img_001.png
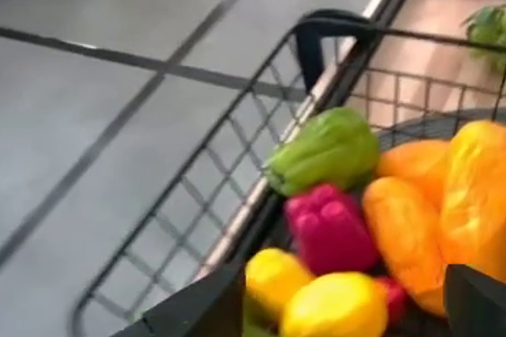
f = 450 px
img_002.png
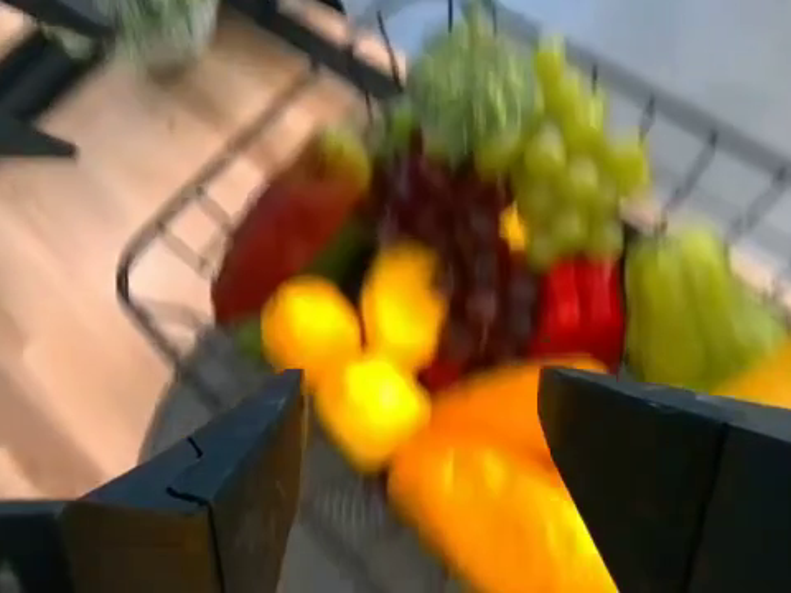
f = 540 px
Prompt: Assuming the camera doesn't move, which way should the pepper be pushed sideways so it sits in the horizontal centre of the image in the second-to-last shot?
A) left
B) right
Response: A) left

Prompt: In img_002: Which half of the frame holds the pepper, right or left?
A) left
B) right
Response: B) right

